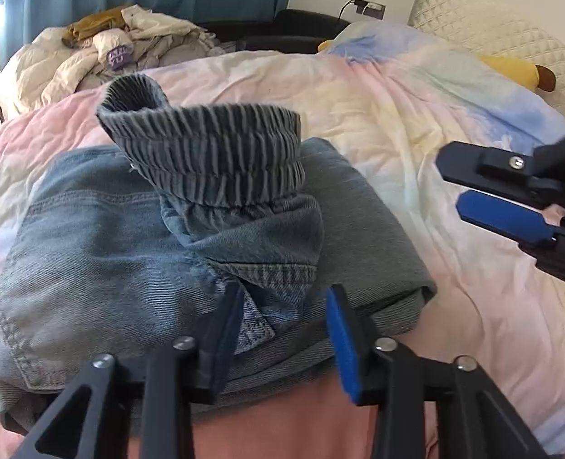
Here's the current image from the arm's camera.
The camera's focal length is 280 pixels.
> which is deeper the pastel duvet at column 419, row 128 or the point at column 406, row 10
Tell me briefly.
Farther: the point at column 406, row 10
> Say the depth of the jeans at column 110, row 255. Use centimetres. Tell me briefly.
13.5 centimeters, roughly.
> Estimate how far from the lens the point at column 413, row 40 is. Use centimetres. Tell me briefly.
Depth: 63.5 centimeters.
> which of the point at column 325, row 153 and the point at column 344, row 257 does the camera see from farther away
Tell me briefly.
Farther: the point at column 325, row 153
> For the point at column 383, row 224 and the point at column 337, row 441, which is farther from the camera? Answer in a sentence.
The point at column 383, row 224 sits farther back.
